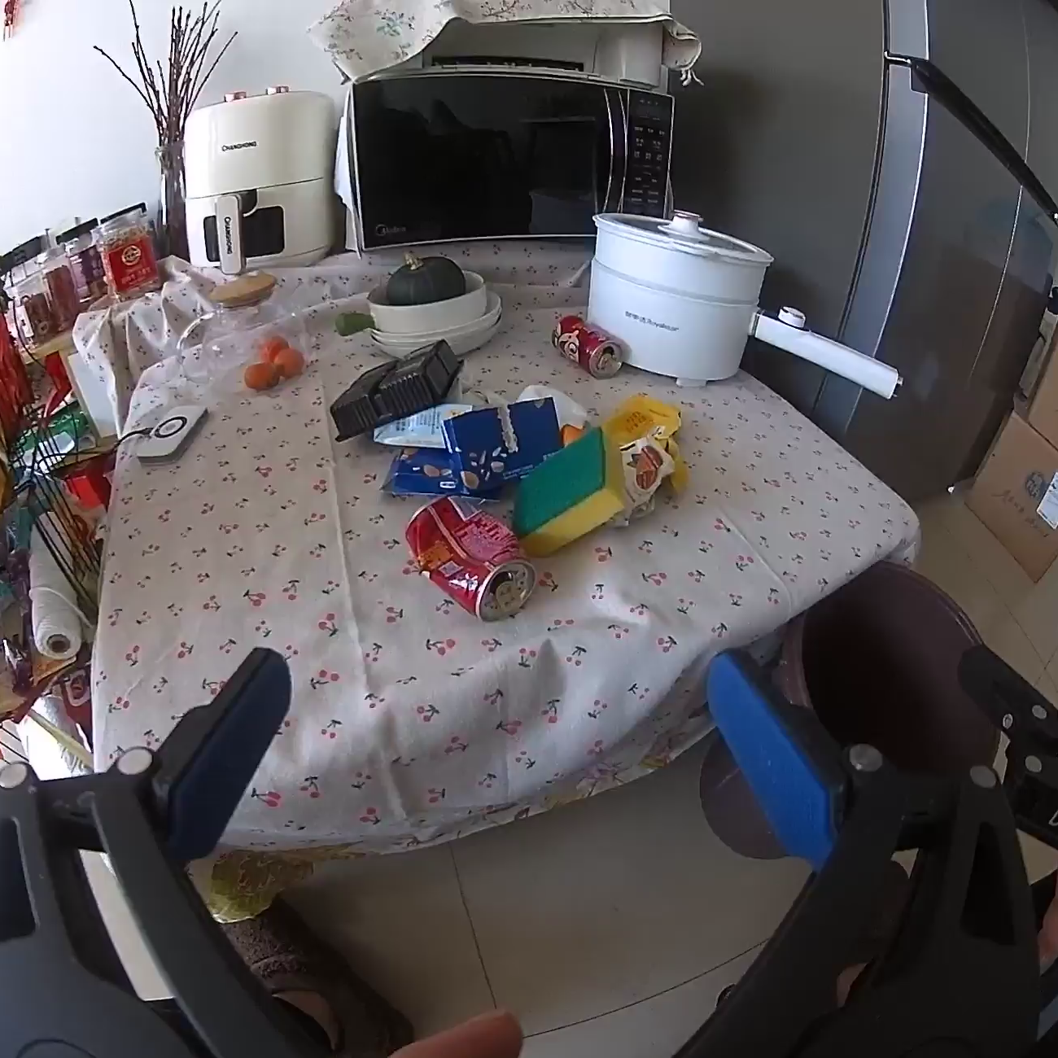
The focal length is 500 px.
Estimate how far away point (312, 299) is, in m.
0.631
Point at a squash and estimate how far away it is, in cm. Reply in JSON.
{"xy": [426, 281], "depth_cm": 55.3}
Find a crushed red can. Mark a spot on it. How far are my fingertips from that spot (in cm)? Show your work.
Where the fingertips would meet: pixel (497, 643), depth ≈ 13.1 cm
Crushed red can: pixel (462, 548), depth ≈ 33.2 cm
Ahead = object depth − fingertip depth = 33.2 − 13.1 = 20.1 cm
Right of the fingertips ≈ -2.3 cm
Down from the fingertips ≈ -1.1 cm
Distance = √(ahead² + right² + down²) = √(20.1² + (-2.3)² + (-1.1)²) = 20.3 cm
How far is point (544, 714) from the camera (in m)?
0.295
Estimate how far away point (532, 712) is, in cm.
29.2
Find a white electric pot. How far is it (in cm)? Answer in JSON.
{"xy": [675, 288], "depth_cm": 49.0}
